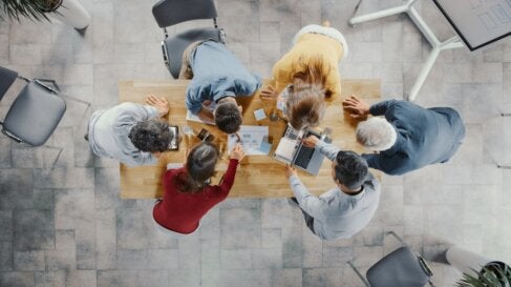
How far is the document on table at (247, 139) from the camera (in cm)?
294.5
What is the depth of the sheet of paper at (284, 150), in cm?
288.9
